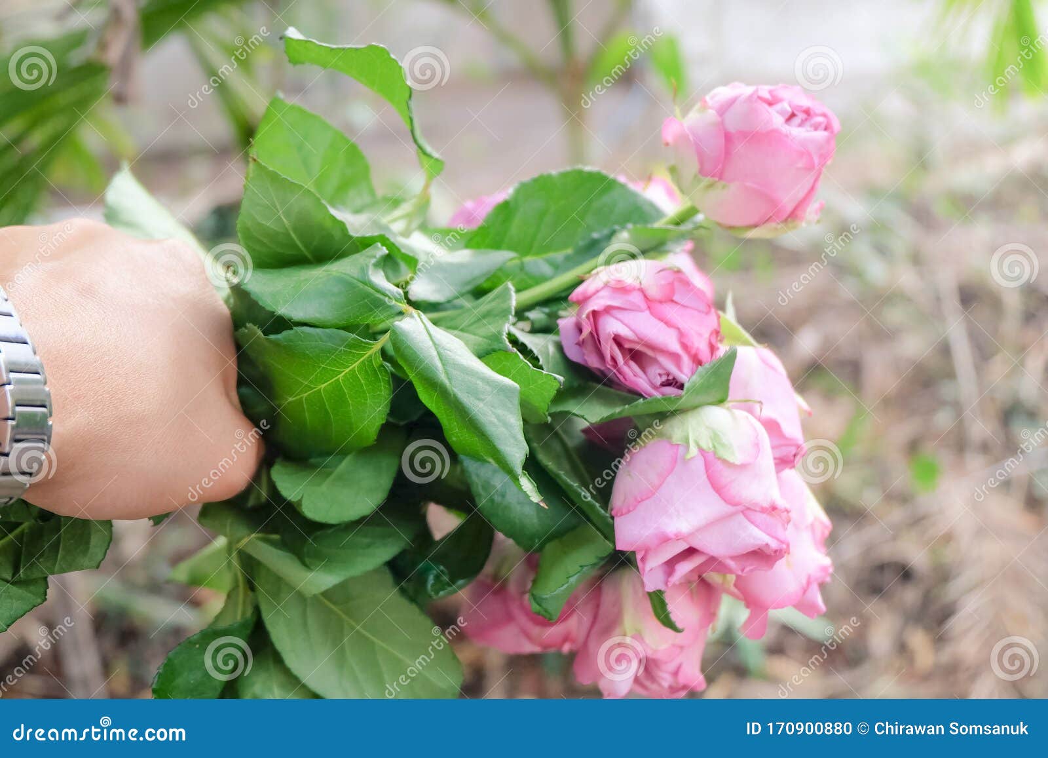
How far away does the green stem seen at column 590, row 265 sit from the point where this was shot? 33.2 centimetres
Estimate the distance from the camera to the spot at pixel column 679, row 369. 30.5 centimetres
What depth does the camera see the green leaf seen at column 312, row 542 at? 31.9 centimetres
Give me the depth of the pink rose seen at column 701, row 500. 29.1 centimetres
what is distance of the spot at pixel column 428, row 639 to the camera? 32.6 centimetres
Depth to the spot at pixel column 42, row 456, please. 27.0 centimetres
